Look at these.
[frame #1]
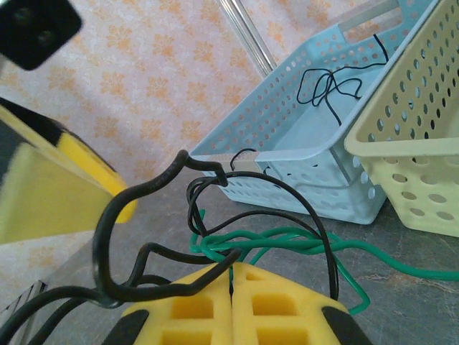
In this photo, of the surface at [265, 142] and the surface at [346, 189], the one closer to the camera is the surface at [346, 189].
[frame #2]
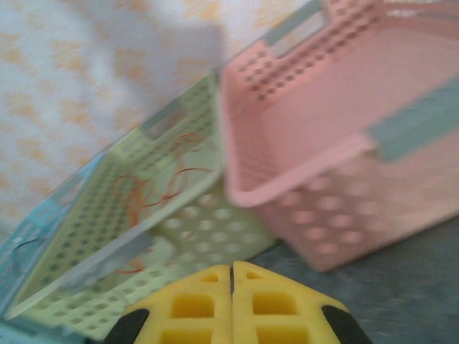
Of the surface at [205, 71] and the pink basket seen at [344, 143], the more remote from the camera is the surface at [205, 71].
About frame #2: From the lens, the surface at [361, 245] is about 15 centimetres away.
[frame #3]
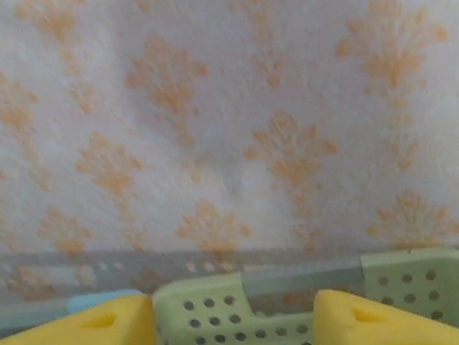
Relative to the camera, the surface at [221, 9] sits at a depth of 29 centimetres.
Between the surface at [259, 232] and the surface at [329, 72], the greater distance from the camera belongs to the surface at [259, 232].
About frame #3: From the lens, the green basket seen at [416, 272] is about 32 centimetres away.
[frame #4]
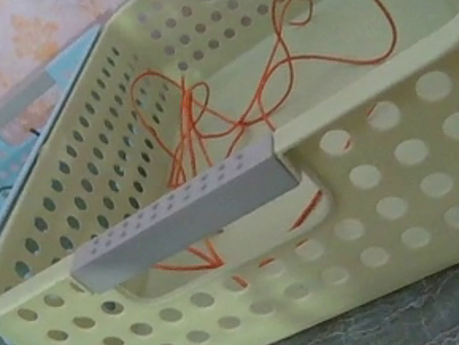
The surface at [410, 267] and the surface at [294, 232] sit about 4 centimetres from each other.
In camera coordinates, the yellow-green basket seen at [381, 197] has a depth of 18 centimetres.
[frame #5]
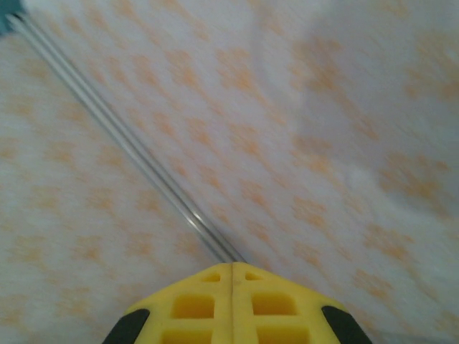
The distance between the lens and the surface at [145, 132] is 55 centimetres.
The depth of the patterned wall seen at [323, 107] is 25 centimetres.
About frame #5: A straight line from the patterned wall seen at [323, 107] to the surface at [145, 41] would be 26 centimetres long.
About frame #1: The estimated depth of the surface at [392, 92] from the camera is 19 centimetres.
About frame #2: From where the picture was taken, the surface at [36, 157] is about 54 centimetres away.
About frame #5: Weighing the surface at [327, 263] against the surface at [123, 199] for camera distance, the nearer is the surface at [327, 263].
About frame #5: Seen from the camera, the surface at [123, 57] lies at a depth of 44 centimetres.
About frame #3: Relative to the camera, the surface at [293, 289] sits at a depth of 34 centimetres.
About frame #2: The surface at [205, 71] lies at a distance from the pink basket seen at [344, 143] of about 34 centimetres.
